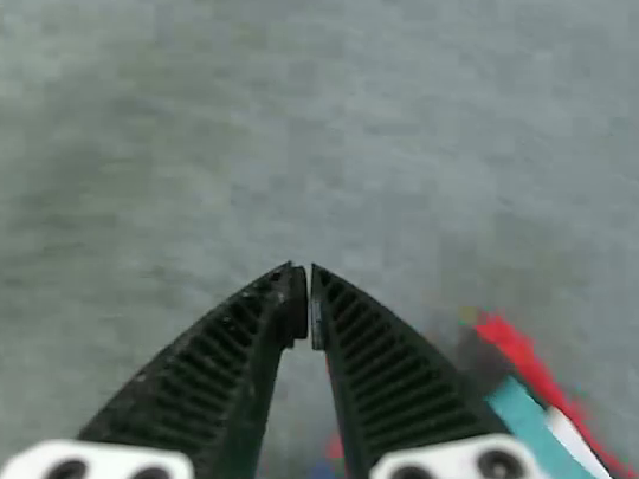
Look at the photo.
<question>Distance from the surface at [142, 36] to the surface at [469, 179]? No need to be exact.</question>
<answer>9 inches</answer>
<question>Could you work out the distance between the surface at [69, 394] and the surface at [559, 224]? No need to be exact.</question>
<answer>13 inches</answer>
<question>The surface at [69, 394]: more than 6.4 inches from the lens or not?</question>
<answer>Yes</answer>
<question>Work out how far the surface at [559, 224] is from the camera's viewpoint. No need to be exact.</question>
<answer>15 inches</answer>
